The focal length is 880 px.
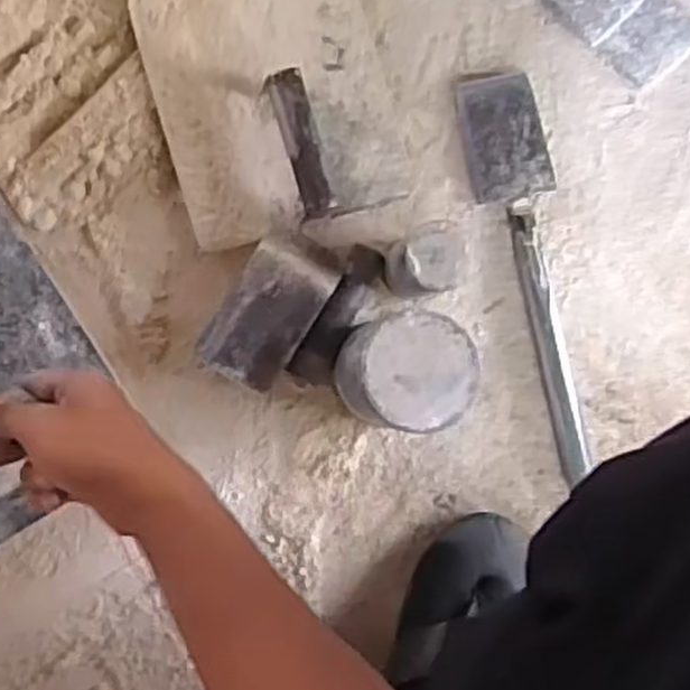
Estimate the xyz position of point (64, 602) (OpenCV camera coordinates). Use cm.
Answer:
(-20.0, 18.2, 61.6)

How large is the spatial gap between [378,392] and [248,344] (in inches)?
3.73

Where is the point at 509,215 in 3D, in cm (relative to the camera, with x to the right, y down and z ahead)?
(11.8, -9.6, 65.1)

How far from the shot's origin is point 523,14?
66.1 centimetres

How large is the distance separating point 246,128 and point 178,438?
0.229 m

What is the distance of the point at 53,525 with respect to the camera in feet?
2.016

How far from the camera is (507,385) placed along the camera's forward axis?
65.8 cm

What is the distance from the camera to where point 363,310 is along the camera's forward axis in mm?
637

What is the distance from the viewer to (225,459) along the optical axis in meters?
0.620

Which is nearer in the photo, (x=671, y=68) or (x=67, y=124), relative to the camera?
(x=67, y=124)

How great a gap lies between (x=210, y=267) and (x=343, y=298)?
0.324ft

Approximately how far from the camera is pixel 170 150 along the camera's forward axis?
0.615 metres

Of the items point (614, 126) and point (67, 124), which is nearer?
point (67, 124)

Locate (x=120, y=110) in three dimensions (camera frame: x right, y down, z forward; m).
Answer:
(-0.161, -0.168, 0.603)

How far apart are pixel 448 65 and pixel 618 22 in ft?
0.408

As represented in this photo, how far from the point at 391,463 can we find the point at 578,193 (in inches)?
9.45

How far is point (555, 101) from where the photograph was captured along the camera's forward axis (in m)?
0.660

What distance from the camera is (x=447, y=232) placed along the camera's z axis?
21.36 inches

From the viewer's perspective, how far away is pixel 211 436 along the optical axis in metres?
0.620

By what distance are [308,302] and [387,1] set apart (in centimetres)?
24.6
